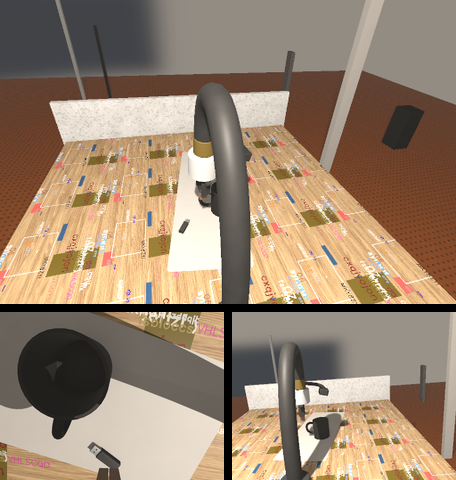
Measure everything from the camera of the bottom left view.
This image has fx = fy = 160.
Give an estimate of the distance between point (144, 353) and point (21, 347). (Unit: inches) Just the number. 5.9
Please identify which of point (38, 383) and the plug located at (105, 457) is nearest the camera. point (38, 383)
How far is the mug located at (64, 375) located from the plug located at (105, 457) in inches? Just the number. 4.9
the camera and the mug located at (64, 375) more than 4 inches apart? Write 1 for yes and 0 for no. 1
